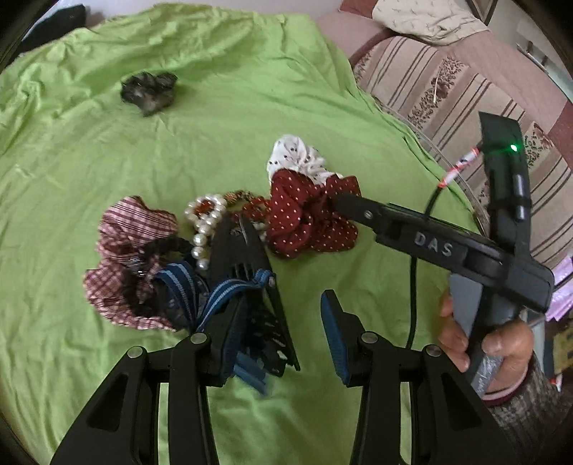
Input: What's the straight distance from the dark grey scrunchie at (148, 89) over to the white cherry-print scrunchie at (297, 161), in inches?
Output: I'd say 10.0 in.
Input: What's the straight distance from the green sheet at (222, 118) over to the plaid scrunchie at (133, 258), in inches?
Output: I'd say 10.0 in.
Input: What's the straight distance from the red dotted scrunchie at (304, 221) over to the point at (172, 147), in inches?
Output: I'd say 7.1 in.
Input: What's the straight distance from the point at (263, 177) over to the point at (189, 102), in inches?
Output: I'd say 8.4 in.
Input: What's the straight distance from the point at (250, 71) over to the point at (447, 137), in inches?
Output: I'd say 18.3 in.
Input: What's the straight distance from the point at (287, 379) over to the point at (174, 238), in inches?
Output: I'd say 4.8 in.
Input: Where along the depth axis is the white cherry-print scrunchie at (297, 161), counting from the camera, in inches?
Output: Close to 9.0 in.
